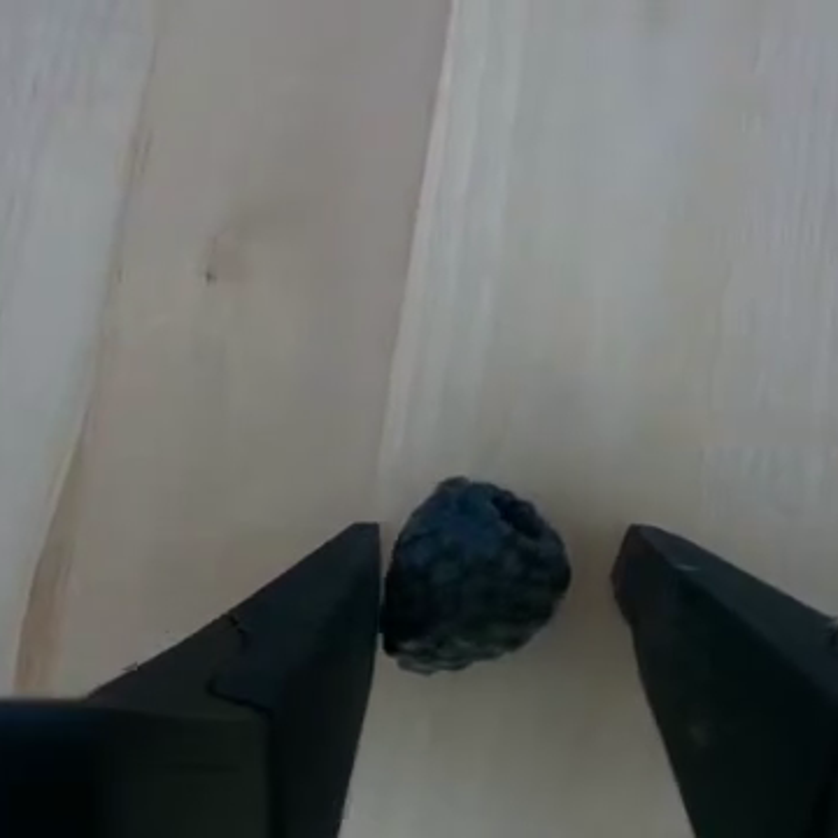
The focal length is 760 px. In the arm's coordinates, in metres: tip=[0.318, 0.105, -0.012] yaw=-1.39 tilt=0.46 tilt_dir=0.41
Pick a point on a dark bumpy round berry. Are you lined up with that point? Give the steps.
Dark bumpy round berry: pixel (473, 573)
Where the gripper would land: (511, 557)
Offset right in the picture ≈ -0.004 m
Offset up in the picture ≈ 0.000 m
Picture right, in the arm's axes = (cos(yaw), sin(yaw)) = (cos(-1.39), sin(-1.39)) = (0.180, -0.984)
Picture up, in the arm's axes = (-sin(yaw), cos(yaw)) = (0.984, 0.180)
Move = offset right * picture right + offset up * picture up = -0.004 * (0.180, -0.984) + 0.000 * (0.984, 0.180) = (-0.001, 0.004) m
New position = tip + move = (0.318, 0.105) + (-0.001, 0.004) = (0.317, 0.109) m
Distance to move = sqrt((-0.001)^2 + 0.004^2) = 0.004 m
Lined up (within 0.02 m)? 0.004 < 0.02, so yes
